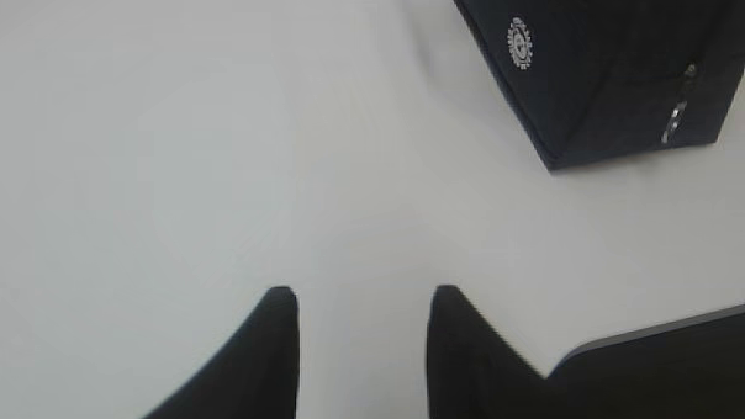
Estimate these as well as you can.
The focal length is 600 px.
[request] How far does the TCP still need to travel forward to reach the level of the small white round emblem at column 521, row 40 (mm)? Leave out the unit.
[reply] 324
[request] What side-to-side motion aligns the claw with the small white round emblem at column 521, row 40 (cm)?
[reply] right by 11.2
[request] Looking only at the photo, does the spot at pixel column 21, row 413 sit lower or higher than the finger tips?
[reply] lower
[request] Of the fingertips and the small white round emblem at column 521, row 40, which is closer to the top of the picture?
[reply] the small white round emblem at column 521, row 40
